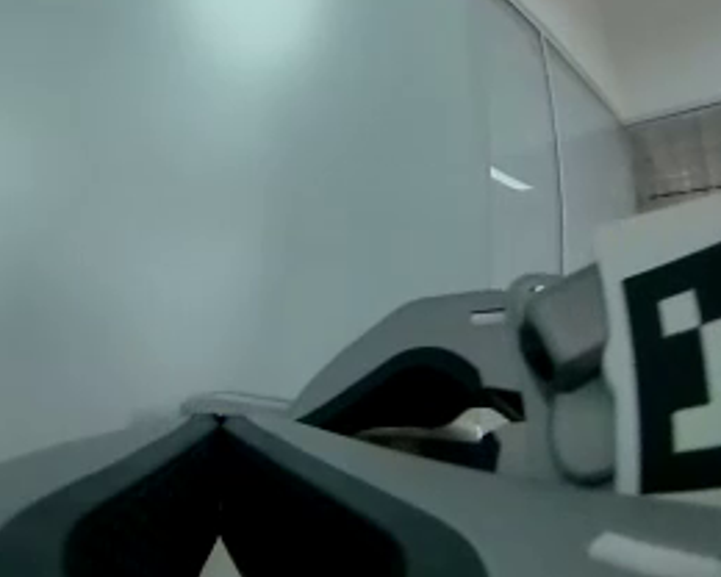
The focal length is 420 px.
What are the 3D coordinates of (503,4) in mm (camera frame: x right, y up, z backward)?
(564, 958, -1323)

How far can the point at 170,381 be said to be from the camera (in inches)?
23.39

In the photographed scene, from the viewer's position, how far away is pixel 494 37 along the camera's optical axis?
1.247 m

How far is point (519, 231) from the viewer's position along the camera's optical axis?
50.89 inches

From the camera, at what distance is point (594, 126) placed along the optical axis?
1.887 meters

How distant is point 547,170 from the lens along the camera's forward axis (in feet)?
4.778

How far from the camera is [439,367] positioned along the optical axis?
6.26 inches

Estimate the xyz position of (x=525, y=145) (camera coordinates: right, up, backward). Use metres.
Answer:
(0.547, 0.437, -1.340)

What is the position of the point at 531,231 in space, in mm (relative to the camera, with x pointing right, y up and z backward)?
(540, 166, -1351)

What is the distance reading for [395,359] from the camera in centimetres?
16.8

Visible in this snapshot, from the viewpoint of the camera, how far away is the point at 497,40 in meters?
1.258

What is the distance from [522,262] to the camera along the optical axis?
4.291 feet
